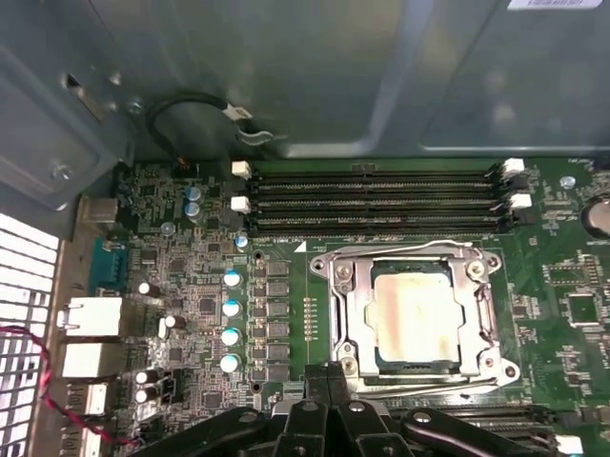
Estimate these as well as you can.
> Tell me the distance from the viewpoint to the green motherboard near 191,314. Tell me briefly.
The z-distance from the camera to the green motherboard near 191,314 is 19.4 centimeters.
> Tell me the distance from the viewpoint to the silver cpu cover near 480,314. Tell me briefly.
The z-distance from the camera to the silver cpu cover near 480,314 is 19.0 centimeters.
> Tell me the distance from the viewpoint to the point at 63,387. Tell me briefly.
The z-distance from the camera to the point at 63,387 is 16.4 centimeters.
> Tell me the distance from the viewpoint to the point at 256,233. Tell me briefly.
The z-distance from the camera to the point at 256,233 is 20.3 centimeters.
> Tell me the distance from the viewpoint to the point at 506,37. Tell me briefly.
The z-distance from the camera to the point at 506,37 is 13.7 centimeters.
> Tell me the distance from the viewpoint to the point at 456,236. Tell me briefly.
The z-distance from the camera to the point at 456,236 is 20.7 centimeters.
